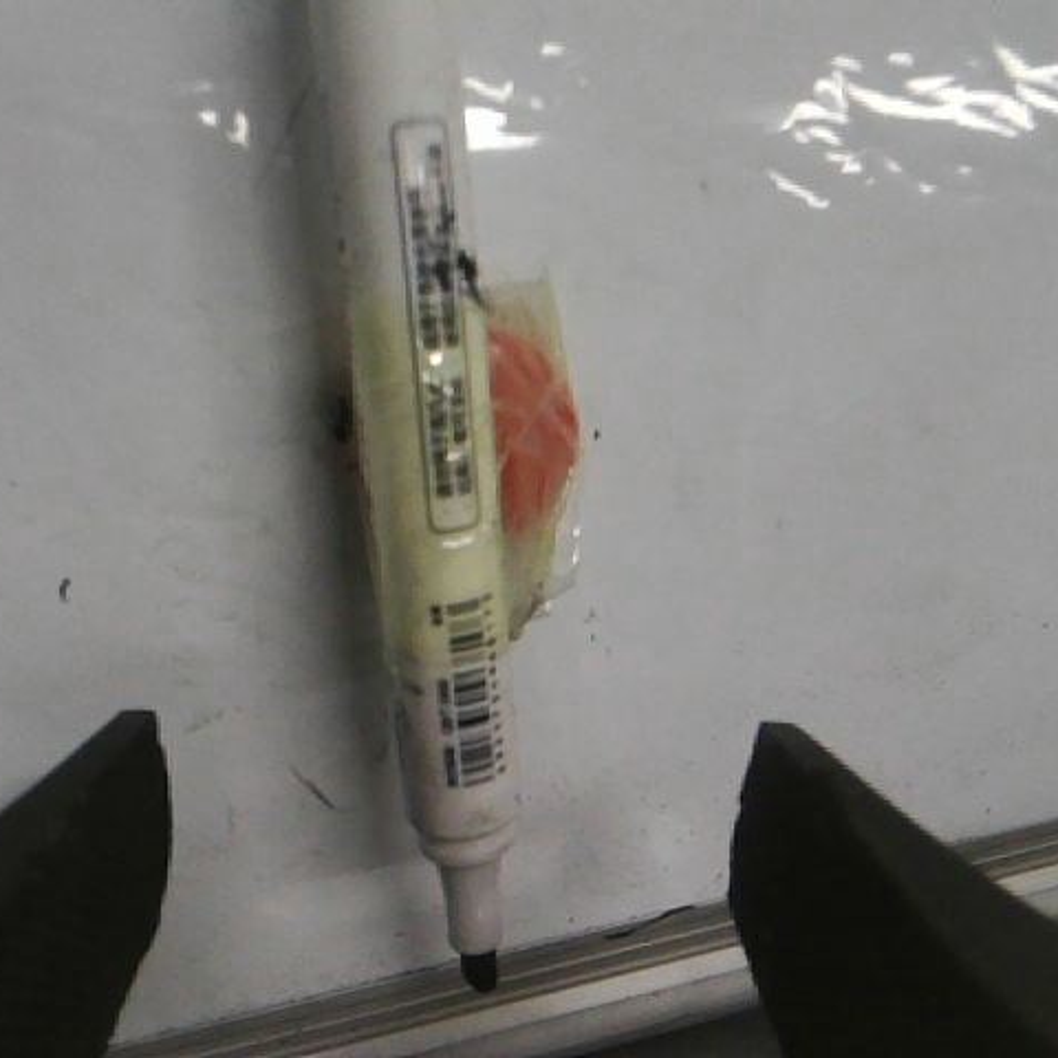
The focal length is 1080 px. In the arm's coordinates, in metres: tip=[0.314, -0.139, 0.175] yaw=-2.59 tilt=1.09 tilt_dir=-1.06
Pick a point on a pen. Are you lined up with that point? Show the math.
Pen: at (437, 439)
Where the gripper would land if it went straight down: (432, 897)
Gap right in the picture: about -0.005 m
Gap up in the picture: about 0.032 m
Picture right, in the arm's axes = (cos(yaw), sin(yaw)) = (cos(-2.59), sin(-2.59)) = (-0.852, -0.524)
Picture up, in the arm's axes = (-sin(yaw), cos(yaw)) = (0.524, -0.852)
Move = gap right * picture right + gap up * picture up = -0.005 * (-0.852, -0.524) + 0.032 * (0.524, -0.852) = (0.021, -0.025) m
Target = tip + move = (0.314, -0.139) + (0.021, -0.025) = (0.335, -0.164) m
Distance to move = sqrt(0.021^2 + (-0.025)^2) = 0.033 m
Lined up (within 0.02 m)? 0.033 >= 0.02, so no
